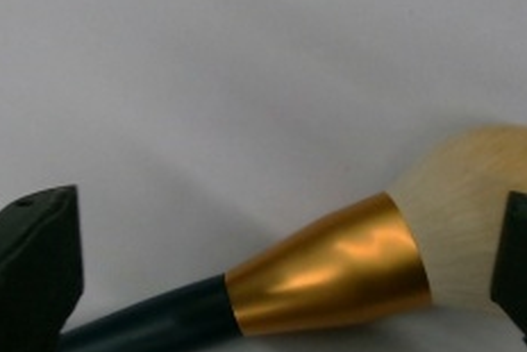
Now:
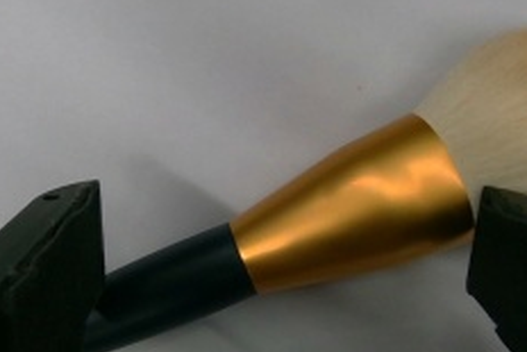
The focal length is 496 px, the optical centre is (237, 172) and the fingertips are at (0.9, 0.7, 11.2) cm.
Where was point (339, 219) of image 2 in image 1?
[316, 275]
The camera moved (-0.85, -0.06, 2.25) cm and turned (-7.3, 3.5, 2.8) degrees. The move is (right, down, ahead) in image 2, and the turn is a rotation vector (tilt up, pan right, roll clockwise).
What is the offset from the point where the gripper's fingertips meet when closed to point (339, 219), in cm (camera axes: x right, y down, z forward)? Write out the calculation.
Same point in image 1: (316, 275)
Lens distortion: small
With the camera's turn undone = (316, 275) rotated by (7.3, -3.5, -2.8) degrees = (287, 207)
Shift in x = 287 - 339 = -52 px
Pixels from centre = 287 - 237 = 50 px
Depth = (focal length * move right - pixels from centre * move ahead) / shift = (496 * (-0.85) - 50 * 2.25) / (-52) = (-421.6 - 112.5) / (-52) = -534.1 / (-52) = 10.3 cm
Right of the camera = (x - centre x) * depth / focal length = (339 - 237) * 10.3 / 496 = 2.1 cm
Down from the camera = (y - centre y) * depth / focal length = (219 - 172) * 10.3 / 496 = 1.0 cm
From the fingertips = (right, down, depth) - fingertips = (2.1, 1.0, 10.3) - (0.9, 0.7, 11.2) = (1.2, 0.3, -0.9) cm
Between the fingers? yes
